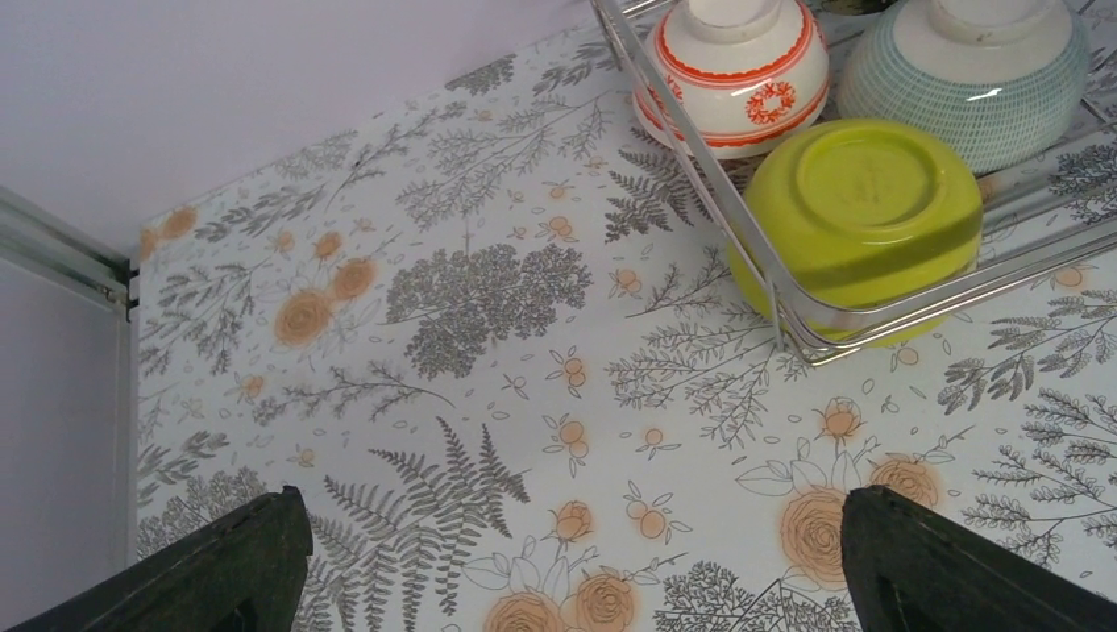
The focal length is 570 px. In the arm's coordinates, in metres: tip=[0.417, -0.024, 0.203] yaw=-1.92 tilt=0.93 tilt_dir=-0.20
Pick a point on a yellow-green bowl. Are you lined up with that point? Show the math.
Yellow-green bowl: at (863, 194)
Where the gripper would land, going straight down: (655, 578)
Gap right in the image ≈ 0.104 m
Gap up in the image ≈ 0.142 m
Image right, in the arm's axes = (cos(yaw), sin(yaw)) = (cos(-1.92), sin(-1.92)) = (-0.342, -0.940)
Image up, in the arm's axes = (-sin(yaw), cos(yaw)) = (0.940, -0.342)
Move = gap right * image right + gap up * image up = 0.104 * (-0.342, -0.940) + 0.142 * (0.940, -0.342) = (0.098, -0.146) m
Target = tip + move = (0.417, -0.024) + (0.098, -0.146) = (0.515, -0.170) m
Length of the move = sqrt(0.098^2 + (-0.146)^2) = 0.176 m
Lined up (within 0.02 m)? 0.176 >= 0.02, so no
